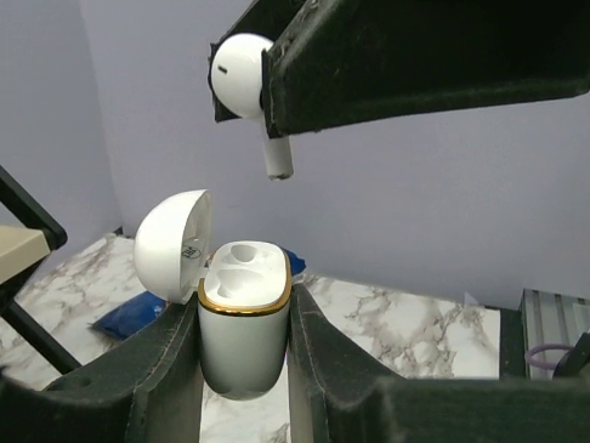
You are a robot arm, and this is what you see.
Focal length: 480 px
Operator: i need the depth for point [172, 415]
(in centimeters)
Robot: 9.0 cm
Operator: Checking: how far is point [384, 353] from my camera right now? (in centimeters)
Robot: 60.5 cm
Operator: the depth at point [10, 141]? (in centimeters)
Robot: 69.8 cm
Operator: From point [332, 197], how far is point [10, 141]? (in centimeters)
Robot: 50.2 cm
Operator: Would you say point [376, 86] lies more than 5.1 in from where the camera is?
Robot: No
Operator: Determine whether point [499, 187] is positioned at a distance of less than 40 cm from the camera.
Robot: No
